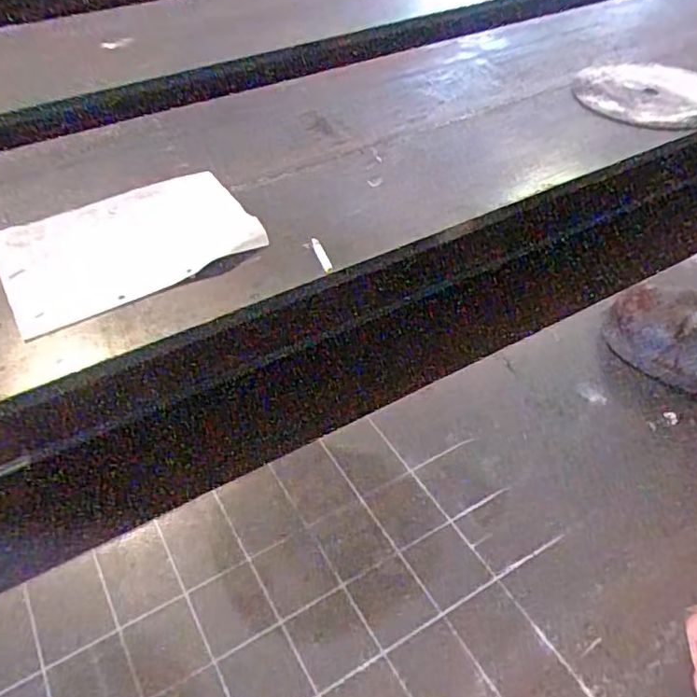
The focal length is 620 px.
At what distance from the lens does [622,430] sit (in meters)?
0.547

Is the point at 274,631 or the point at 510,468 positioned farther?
the point at 510,468

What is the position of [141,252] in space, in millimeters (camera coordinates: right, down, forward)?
(-235, -109, 701)

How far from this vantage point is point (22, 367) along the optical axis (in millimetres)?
609

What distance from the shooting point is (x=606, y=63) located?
1144 millimetres

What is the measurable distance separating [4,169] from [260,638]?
0.701 meters

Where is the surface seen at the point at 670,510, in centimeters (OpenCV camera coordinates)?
(25.6, 12.9, 49.1)

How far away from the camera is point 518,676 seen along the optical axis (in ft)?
1.331

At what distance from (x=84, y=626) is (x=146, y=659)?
5.5 cm

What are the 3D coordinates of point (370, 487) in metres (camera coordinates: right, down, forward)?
(0.018, 0.114, 0.508)

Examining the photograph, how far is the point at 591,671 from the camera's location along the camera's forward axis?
16.03 inches

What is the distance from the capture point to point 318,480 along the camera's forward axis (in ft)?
1.677

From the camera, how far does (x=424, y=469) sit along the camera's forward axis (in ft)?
1.707

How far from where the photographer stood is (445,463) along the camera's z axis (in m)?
0.525

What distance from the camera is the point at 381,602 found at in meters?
0.443

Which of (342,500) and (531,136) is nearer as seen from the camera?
(342,500)

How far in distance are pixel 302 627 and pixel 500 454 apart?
216 millimetres

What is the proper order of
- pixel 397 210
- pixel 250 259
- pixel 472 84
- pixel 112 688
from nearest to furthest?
pixel 112 688 → pixel 250 259 → pixel 397 210 → pixel 472 84

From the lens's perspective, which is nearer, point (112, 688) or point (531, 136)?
point (112, 688)

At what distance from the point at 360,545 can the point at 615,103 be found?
2.939ft

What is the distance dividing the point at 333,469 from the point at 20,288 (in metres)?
0.413

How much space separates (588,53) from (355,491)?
1044 mm

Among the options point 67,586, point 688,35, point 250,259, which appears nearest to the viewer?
point 67,586
